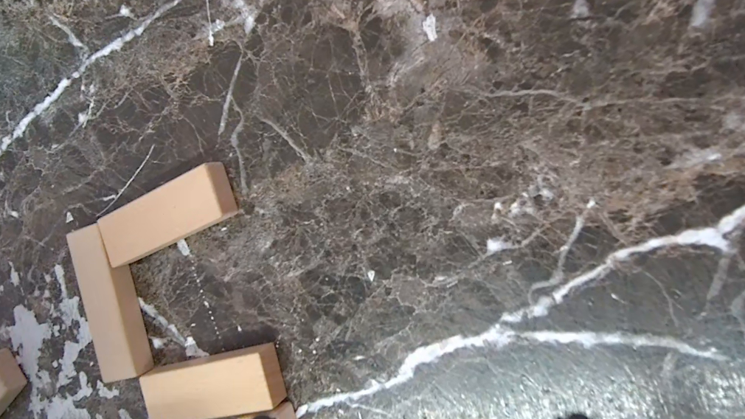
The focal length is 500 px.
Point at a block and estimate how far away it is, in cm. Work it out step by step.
Location: (192, 202)
Endpoints: (154, 189), (178, 240)
Apparent size = sqrt((178 - 154)^2 + (240 - 189)^2) = 56 px
Physical size ≈ 3.0 cm
Depth = focal length * physical size / apparent size = 500 * 3.0 / 56 = 26.8 cm
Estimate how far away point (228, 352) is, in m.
0.289
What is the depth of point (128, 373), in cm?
29.9
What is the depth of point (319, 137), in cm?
26.0
